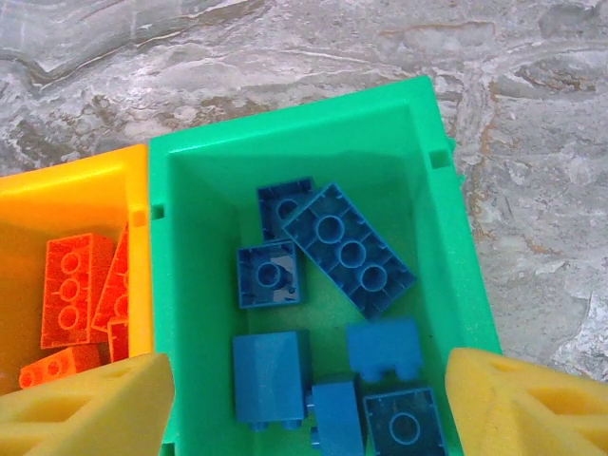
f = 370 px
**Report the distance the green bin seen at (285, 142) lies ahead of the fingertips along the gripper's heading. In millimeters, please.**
90

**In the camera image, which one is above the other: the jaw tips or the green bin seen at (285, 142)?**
the green bin seen at (285, 142)

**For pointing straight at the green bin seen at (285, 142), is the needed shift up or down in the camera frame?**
up

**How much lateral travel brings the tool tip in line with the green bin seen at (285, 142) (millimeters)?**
9 left

